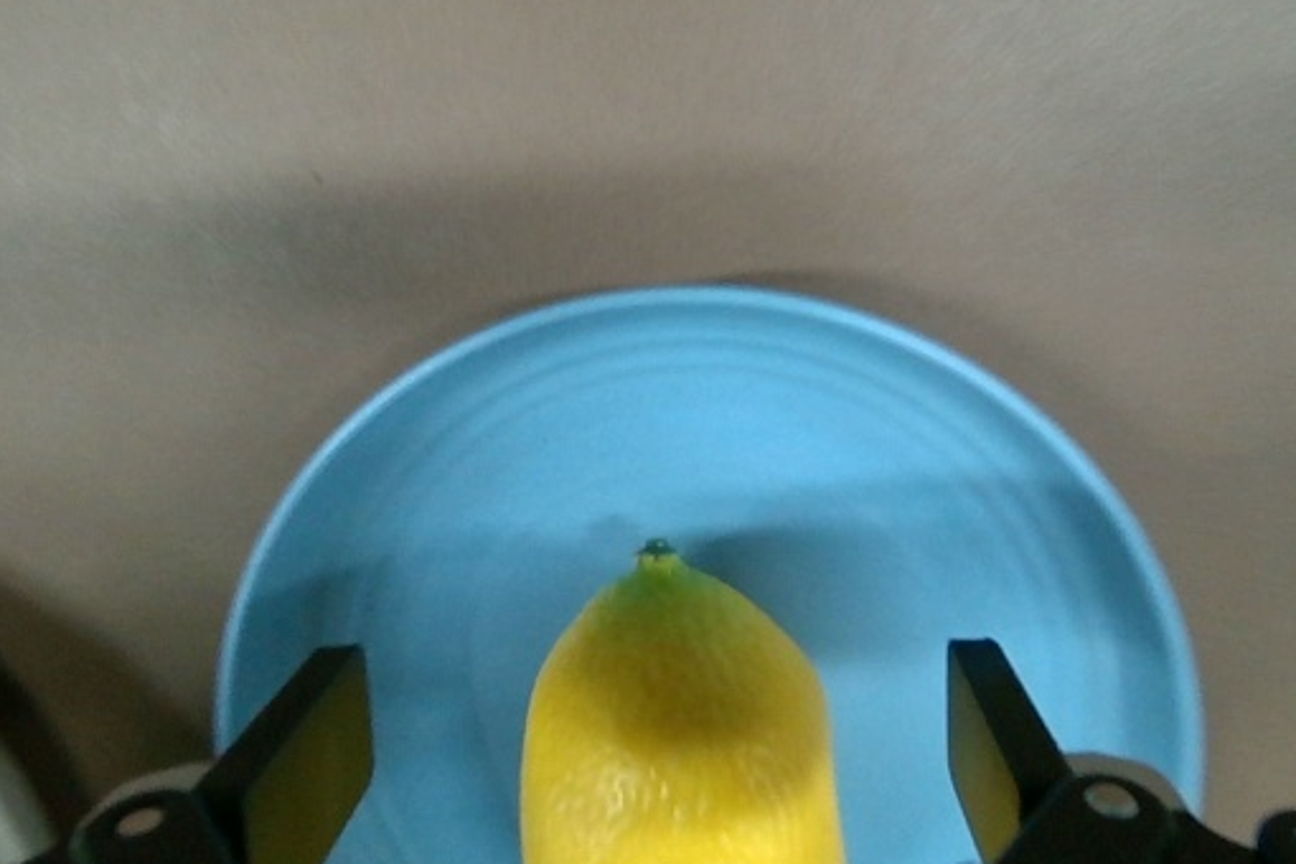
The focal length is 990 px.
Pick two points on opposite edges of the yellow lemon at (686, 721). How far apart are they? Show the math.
Real size ≈ 5.4 cm
Edge pixels: (527, 721), (829, 721)
Size in pixels = 829 - 527 = 302 px
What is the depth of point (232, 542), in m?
0.222
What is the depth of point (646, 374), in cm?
19.8
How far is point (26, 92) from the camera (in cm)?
20.8
